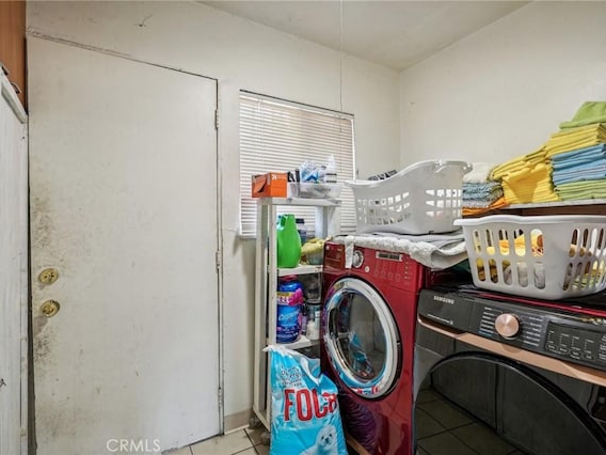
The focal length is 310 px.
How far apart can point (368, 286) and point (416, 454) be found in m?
0.65

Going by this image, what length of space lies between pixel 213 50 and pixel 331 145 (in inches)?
38.3

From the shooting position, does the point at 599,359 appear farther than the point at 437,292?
No

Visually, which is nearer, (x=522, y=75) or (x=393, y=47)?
(x=522, y=75)

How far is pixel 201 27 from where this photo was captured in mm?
1818

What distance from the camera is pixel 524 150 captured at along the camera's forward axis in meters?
1.83

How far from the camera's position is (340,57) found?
2.31 m

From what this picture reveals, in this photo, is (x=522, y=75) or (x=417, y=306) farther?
(x=522, y=75)

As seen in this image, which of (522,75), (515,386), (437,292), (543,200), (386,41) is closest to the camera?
(515,386)

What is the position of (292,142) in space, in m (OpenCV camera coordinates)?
(-0.07, -0.59, 2.14)

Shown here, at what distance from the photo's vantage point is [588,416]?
2.26ft

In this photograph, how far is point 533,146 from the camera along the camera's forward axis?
1791 millimetres

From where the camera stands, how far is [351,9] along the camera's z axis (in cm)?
186

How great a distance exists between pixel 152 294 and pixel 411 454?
1.43m

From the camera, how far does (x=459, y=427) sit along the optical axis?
97 centimetres

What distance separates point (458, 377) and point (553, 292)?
0.38 metres

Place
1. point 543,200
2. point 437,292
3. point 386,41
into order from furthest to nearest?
point 386,41 > point 543,200 > point 437,292

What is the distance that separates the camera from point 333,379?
1692 mm

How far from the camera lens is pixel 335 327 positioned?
1.73m

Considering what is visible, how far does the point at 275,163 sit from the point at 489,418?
5.58ft

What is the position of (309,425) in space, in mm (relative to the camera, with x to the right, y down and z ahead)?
(33, 931, 1452)

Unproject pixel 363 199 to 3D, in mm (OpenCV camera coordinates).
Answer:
(320, -150, 1630)

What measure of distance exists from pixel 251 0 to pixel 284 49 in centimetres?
36
